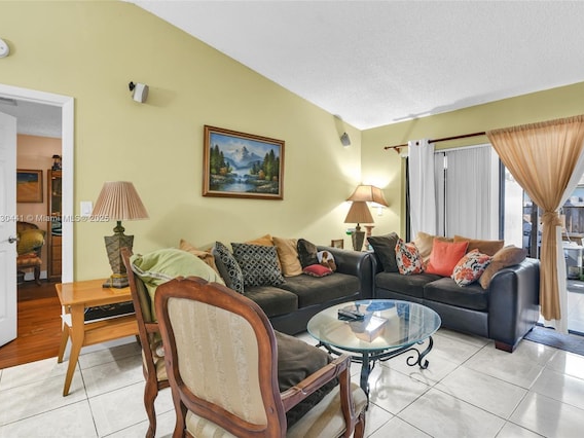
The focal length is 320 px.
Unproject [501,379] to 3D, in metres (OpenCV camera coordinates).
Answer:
(1.49, 1.14, 2.19)

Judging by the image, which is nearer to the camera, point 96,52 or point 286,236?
point 96,52

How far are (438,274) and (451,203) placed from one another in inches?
42.4

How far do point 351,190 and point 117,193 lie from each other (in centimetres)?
327

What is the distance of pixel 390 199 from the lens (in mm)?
4567

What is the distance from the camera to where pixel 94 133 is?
2751 millimetres

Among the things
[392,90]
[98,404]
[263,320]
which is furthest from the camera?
[392,90]

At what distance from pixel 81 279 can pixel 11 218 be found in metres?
0.85

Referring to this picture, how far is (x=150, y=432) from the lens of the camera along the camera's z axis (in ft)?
5.37

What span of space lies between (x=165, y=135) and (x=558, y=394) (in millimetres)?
3704

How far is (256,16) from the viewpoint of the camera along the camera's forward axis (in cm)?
271

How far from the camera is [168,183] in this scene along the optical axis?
10.3 feet

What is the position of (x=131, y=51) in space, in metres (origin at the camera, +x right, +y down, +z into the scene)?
(-1.42, -1.48, 2.90)

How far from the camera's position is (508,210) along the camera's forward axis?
11.7 ft

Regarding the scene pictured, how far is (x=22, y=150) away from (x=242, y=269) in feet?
14.2

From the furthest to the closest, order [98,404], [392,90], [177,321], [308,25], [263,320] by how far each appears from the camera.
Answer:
1. [392,90]
2. [308,25]
3. [98,404]
4. [177,321]
5. [263,320]

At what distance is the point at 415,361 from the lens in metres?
2.44

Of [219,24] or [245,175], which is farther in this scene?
[245,175]

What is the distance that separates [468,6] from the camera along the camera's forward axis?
7.28 feet

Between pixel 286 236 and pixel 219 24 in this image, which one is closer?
pixel 219 24

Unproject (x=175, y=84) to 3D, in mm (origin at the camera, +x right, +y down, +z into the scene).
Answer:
(-1125, -1301, 3144)

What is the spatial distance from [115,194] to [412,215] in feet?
11.2

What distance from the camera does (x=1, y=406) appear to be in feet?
6.64
